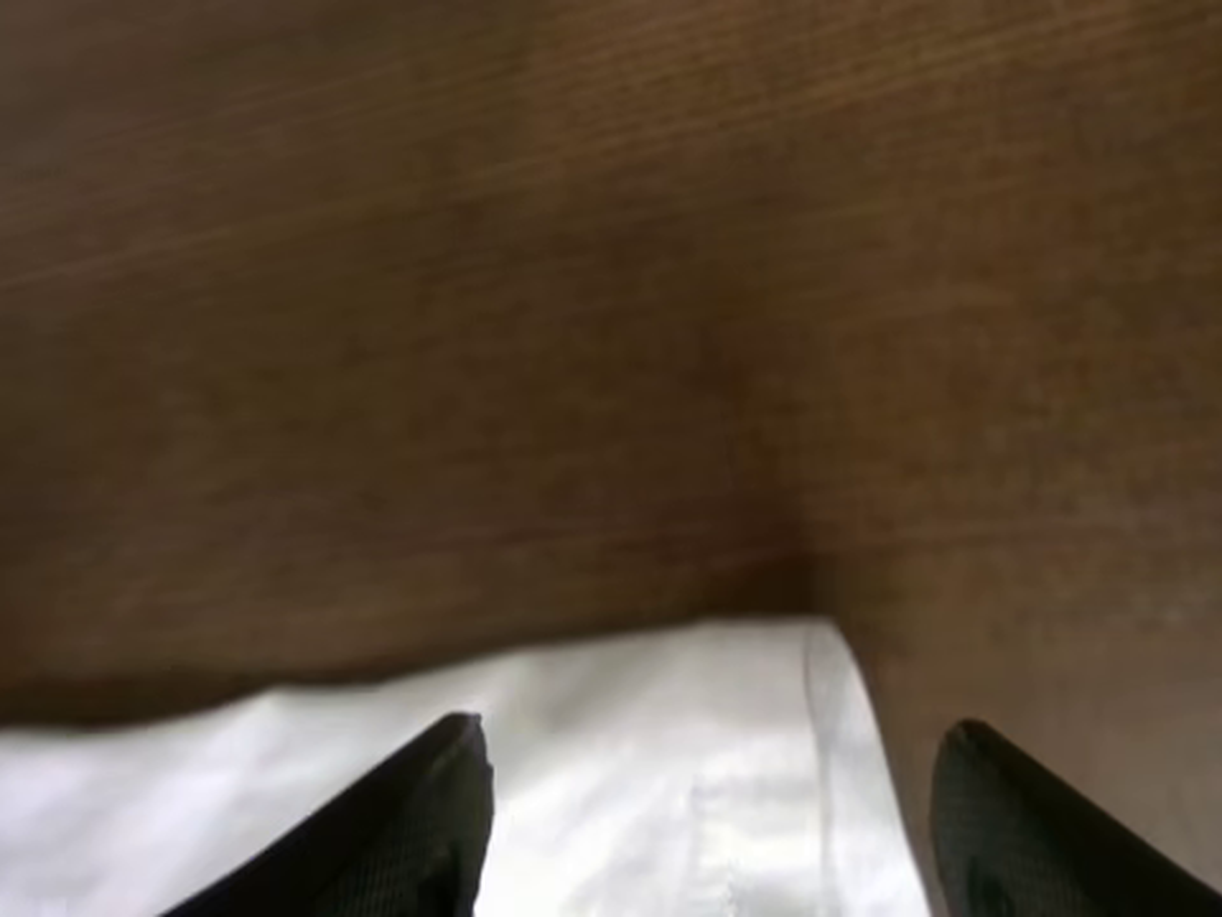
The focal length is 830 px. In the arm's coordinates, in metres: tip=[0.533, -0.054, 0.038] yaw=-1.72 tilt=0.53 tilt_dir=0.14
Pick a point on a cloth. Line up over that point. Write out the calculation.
Cloth: at (693, 767)
Where the gripper would land: (754, 687)
Offset right in the image ≈ -0.010 m
Offset up in the image ≈ -0.014 m
Image right, in the arm's axes = (cos(yaw), sin(yaw)) = (cos(-1.72), sin(-1.72)) = (-0.149, -0.989)
Image up, in the arm's axes = (-sin(yaw), cos(yaw)) = (0.989, -0.149)
Move = offset right * image right + offset up * image up = -0.010 * (-0.149, -0.989) + (-0.014) * (0.989, -0.149) = (-0.012, 0.012) m
Goal = tip + move = (0.533, -0.054) + (-0.012, 0.012) = (0.521, -0.042) m
Distance to move = sqrt((-0.012)^2 + 0.012^2) = 0.017 m
Lined up already (within 0.02 m)? 0.017 < 0.02, so yes
